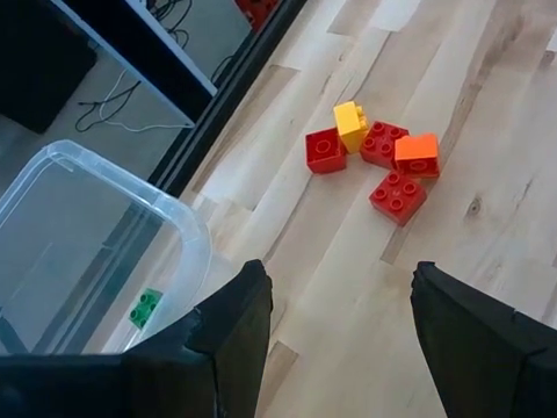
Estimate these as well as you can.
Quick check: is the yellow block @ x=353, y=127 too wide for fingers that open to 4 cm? no
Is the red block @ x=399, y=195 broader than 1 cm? yes
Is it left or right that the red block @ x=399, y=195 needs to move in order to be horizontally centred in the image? left
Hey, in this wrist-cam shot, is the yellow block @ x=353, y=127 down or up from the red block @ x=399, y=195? up
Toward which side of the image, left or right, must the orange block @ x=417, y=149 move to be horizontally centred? left
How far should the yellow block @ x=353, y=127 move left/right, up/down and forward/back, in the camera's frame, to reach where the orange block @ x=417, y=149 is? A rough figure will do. right: 5 cm; down: 2 cm; back: 3 cm
